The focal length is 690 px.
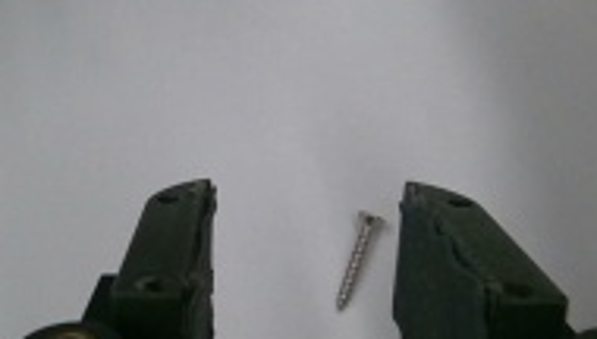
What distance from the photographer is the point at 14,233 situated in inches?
7.39

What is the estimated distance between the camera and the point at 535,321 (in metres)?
0.072

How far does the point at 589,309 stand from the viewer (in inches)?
6.33

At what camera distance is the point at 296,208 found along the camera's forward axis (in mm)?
179

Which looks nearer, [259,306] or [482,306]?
[482,306]

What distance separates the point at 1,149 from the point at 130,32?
0.172 feet

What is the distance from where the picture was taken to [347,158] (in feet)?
0.597

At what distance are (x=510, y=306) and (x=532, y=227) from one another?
103mm

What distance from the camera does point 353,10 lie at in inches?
7.77

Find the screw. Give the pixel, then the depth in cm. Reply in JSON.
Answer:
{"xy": [359, 262], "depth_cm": 17.1}

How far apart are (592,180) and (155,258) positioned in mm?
127

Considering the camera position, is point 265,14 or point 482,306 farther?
point 265,14

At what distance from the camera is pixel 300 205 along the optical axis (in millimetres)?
179

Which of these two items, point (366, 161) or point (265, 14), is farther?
point (265, 14)

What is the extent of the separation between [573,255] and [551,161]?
0.078 feet

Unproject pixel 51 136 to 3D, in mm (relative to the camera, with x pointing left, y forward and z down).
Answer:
(73, 197, -10)

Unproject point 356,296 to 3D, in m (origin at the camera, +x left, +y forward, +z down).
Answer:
(-0.014, 0.169, 0.031)

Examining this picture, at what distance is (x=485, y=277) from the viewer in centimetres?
7.6
